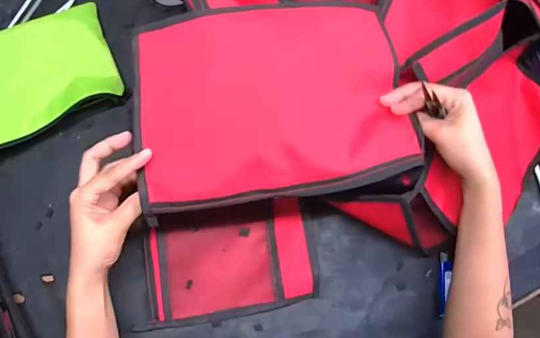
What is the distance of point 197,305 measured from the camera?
43.9cm

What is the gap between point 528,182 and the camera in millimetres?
501

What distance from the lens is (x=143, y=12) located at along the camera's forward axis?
1.799ft

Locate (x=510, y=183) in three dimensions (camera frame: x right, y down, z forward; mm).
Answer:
(332, 25, 485)

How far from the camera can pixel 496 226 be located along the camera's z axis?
360 millimetres

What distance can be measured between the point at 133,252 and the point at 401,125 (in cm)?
33.0

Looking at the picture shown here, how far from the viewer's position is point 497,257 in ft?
1.171

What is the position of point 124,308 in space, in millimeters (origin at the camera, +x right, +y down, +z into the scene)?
(-161, 162, 422)

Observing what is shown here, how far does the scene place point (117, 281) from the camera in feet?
1.428

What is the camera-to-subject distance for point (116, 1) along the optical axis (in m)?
0.559

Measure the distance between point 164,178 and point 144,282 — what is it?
0.149 meters

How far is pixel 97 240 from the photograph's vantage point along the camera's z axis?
346 mm

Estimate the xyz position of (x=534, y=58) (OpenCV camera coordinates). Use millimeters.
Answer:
(383, -144, 469)

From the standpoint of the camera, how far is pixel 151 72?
37.5 cm
